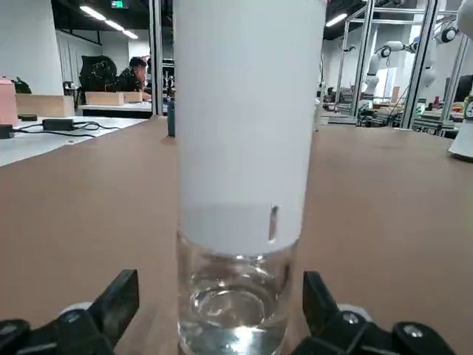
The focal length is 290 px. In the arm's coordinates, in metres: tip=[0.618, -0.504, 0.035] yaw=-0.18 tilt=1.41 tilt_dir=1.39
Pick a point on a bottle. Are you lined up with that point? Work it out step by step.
Bottle: at (244, 136)
Spot straight below the gripper: (221, 328)
Gap right in the picture ~ 0.009 m
Gap up in the picture ~ -0.030 m, after correcting for the viewing angle (in raw pixels, the point is above the landing spot)
Picture right, in the arm's axes = (cos(yaw), sin(yaw)) = (cos(-0.18), sin(-0.18)) = (0.984, -0.179)
Picture up, in the arm's axes = (-sin(yaw), cos(yaw)) = (0.179, 0.984)
Move = gap right * picture right + gap up * picture up = 0.009 * (0.984, -0.179) + (-0.030) * (0.179, 0.984) = (0.003, -0.031) m
New position = tip + move = (0.618, -0.504) + (0.003, -0.031) = (0.621, -0.535) m
Distance to move = sqrt(0.003**2 + (-0.031)**2) = 0.031 m
Lined up (within 0.02 m)? 0.031 >= 0.02, so no
